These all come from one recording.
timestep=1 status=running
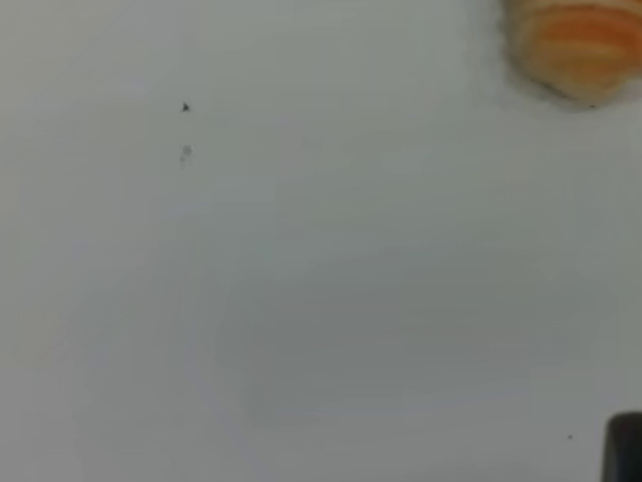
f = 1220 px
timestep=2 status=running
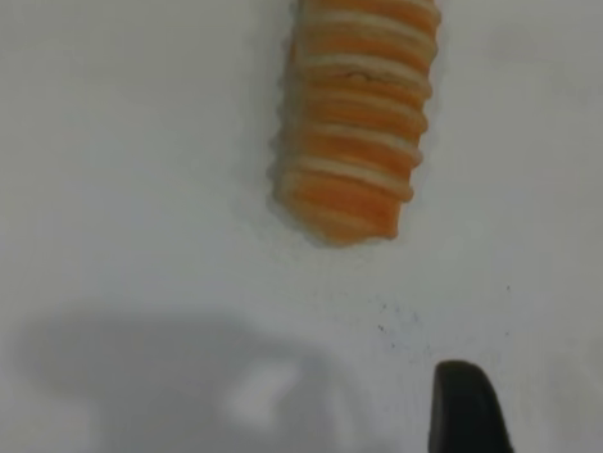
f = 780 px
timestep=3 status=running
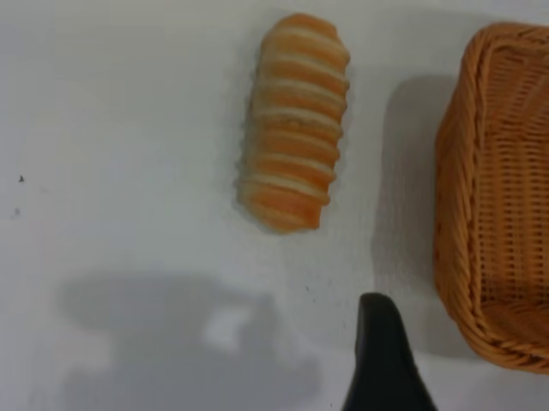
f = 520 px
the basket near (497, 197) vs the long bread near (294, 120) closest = long bread
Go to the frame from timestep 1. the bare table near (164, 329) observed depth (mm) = 457
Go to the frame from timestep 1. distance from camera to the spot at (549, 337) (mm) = 440
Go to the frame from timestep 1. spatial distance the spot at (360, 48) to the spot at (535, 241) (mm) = 113
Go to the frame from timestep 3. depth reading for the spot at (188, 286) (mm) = 335
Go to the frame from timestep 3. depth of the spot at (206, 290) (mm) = 337
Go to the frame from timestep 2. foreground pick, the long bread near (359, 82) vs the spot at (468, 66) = long bread near (359, 82)
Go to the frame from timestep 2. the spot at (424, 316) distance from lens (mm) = 353
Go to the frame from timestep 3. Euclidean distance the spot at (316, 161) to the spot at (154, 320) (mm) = 141
